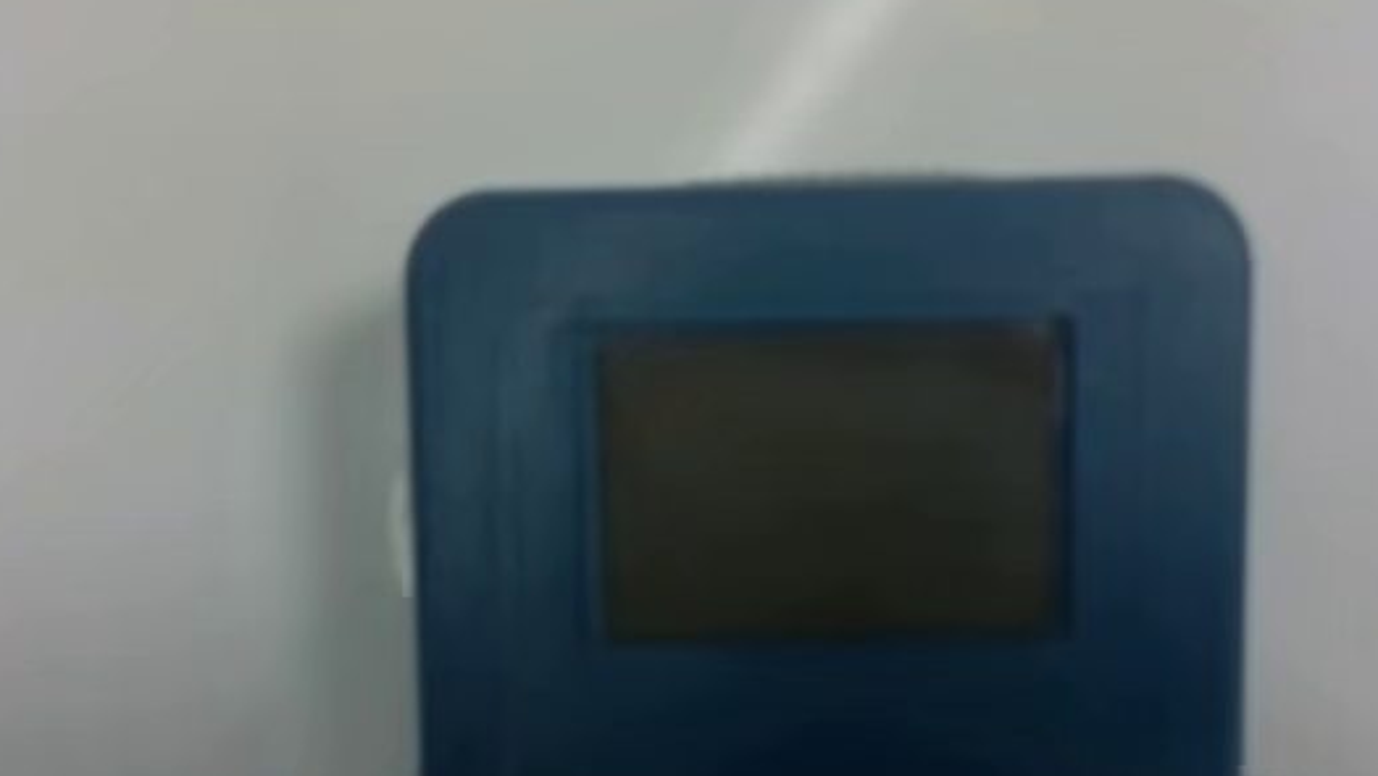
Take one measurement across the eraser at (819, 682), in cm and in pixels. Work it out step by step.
Real size ≈ 4.9 cm
Edge pixels: (422, 682), (1239, 682)
Size in pixels = 1239 − 422 = 817 px
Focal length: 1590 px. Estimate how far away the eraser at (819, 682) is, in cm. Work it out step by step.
Distance = focal length × real size / size in pixels = 1590 × 4.9 / 817 = 9.5 cm
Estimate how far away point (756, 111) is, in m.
0.12
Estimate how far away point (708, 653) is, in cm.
9.5
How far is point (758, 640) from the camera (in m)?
0.10
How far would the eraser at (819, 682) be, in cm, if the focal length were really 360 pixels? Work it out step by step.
Distance = focal length × real size / size in pixels = 360 × 4.9 / 817 = 2.2 cm
